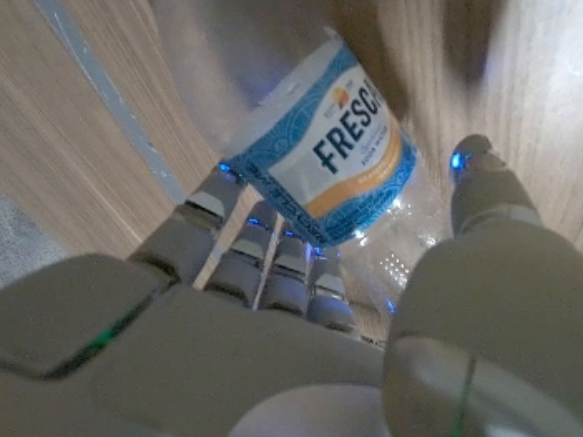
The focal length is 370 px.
Please compute the straight-line distance between pixel (32, 130) and pixel (432, 163). (in cm) No need to be exact. Number only.

31

Taking depth into account, what's the distance between pixel (357, 57) and pixel (72, 145), in cm? No need to be exact. Number only.

26

Which is farther from the spot the photo was taken from, pixel (72, 145) or pixel (266, 57)?

pixel (72, 145)

How far does the camera sit from pixel (432, 163), in cm? No need to be exact. Number only.

18

What's the range from the camera to pixel (67, 98), in cm? No need to be exact. Number only.

28

